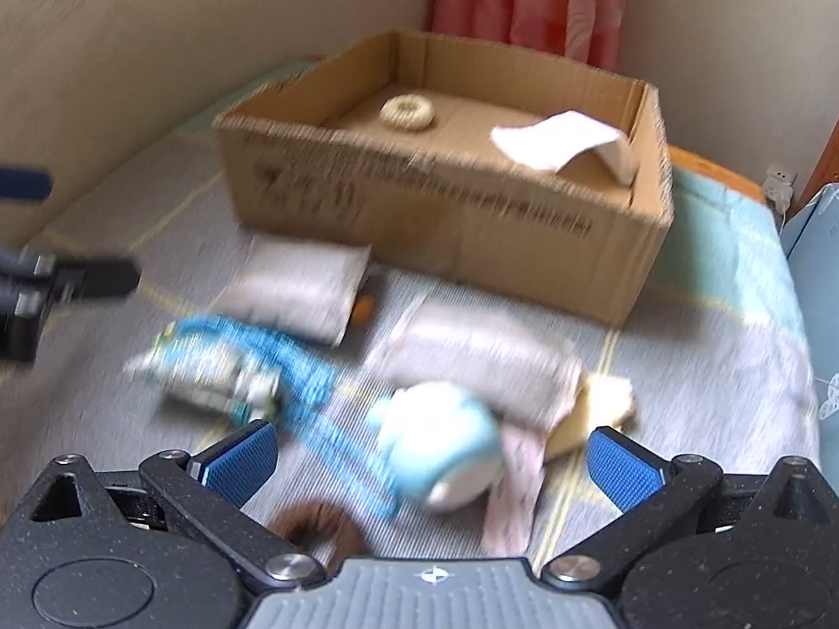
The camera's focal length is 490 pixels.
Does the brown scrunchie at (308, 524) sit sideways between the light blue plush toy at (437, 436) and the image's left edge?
Yes

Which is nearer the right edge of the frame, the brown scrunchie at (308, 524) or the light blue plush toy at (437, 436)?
The light blue plush toy

